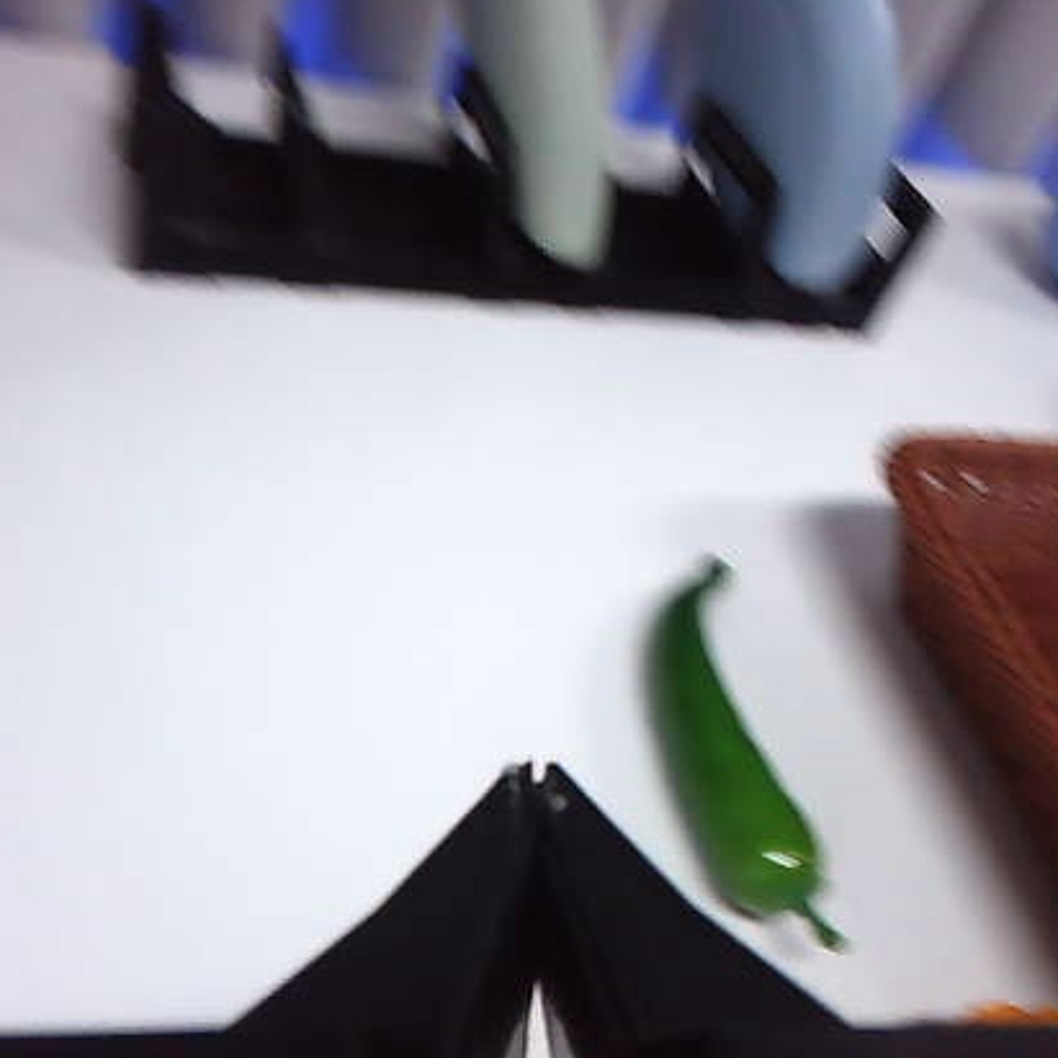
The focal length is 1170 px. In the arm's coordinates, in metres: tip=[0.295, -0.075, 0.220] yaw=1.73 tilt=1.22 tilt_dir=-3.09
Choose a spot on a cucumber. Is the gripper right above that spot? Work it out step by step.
Cucumber: pixel (732, 770)
Where the gripper would land: below the image
Gap right in the image ~ 0.112 m
Gap up in the image ~ 0.153 m
Image right, in the arm's axes = (cos(yaw), sin(yaw)) = (cos(1.73), sin(1.73)) = (-0.159, 0.987)
Image up, in the arm's axes = (-sin(yaw), cos(yaw)) = (-0.987, -0.159)
Move = gap right * image right + gap up * image up = 0.112 * (-0.159, 0.987) + 0.153 * (-0.987, -0.159) = (-0.169, 0.086) m
New position = tip + move = (0.295, -0.075) + (-0.169, 0.086) = (0.126, 0.011) m
Distance to move = sqrt((-0.169)**2 + 0.086**2) = 0.190 m
Lined up (within 0.02 m)? 0.190 >= 0.02, so no
